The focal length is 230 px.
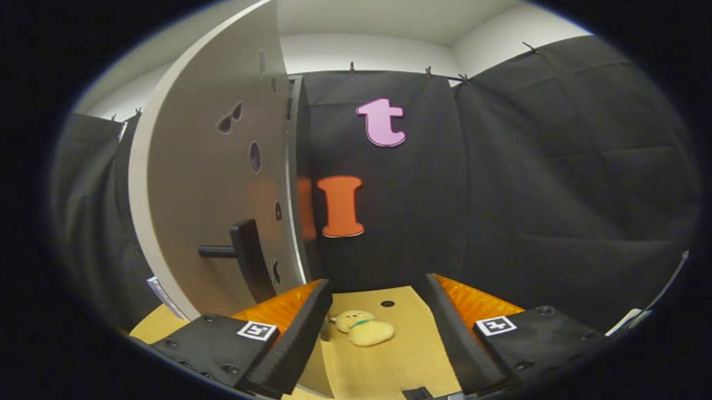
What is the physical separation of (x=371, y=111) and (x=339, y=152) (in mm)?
261

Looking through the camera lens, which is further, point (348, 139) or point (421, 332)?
point (348, 139)

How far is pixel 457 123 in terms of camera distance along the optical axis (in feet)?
3.082

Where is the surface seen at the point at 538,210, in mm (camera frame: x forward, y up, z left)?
(653, -41, -690)

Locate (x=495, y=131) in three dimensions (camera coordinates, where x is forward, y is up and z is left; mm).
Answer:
(825, 361, -615)

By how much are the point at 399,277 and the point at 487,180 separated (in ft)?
2.140

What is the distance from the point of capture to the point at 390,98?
3.060 ft

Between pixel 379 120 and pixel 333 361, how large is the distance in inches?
40.72

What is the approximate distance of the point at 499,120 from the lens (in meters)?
0.803

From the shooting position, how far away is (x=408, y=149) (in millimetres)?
938

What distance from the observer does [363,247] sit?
946mm

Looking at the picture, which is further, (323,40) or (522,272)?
(323,40)

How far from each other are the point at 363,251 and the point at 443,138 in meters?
0.685

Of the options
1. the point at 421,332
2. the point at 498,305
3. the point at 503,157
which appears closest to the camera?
the point at 498,305

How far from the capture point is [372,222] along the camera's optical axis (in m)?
0.942

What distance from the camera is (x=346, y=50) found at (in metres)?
1.202

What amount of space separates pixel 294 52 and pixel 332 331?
68.96 inches

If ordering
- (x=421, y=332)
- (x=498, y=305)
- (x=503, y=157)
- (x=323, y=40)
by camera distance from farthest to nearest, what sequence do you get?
(x=323, y=40) → (x=503, y=157) → (x=421, y=332) → (x=498, y=305)

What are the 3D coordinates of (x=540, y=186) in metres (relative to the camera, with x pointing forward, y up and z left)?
(0.642, 0.062, -0.691)

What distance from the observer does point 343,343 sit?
1.772 feet

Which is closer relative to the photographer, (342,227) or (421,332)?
(421,332)

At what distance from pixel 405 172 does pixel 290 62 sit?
1129 mm

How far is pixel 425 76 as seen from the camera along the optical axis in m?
0.941
